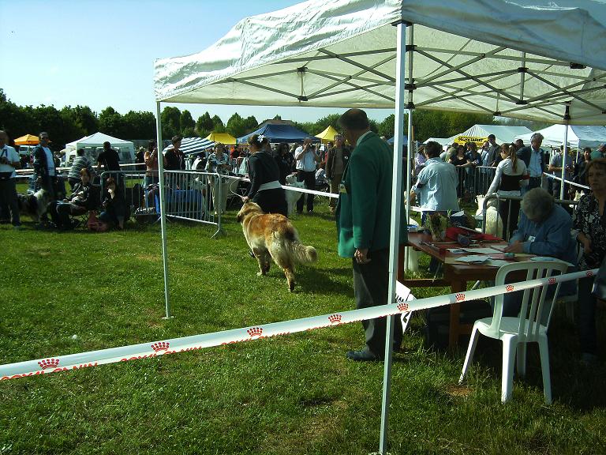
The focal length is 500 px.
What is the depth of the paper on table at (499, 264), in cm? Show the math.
Edges: (488, 259), (508, 264)
Physical span ≈ 17.3 cm
Apparent span = √((508 − 488)² + (264 − 259)²) = 21 px
Distance = focal length × physical span / apparent span = 500 × 17.3 / 21 = 411.9 cm
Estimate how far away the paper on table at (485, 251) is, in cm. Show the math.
Edges: (466, 251), (501, 251)
Physical span ≈ 33.6 cm
Apparent span = 501 − 466 = 35 px
Distance = focal length × physical span / apparent span = 500 × 33.6 / 35 = 480.0 cm
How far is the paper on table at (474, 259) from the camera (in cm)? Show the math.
Edges: (455, 259), (489, 259)
Physical span ≈ 29.8 cm
Apparent span = 489 − 455 = 34 px
Distance = focal length × physical span / apparent span = 500 × 29.8 / 34 = 438.2 cm
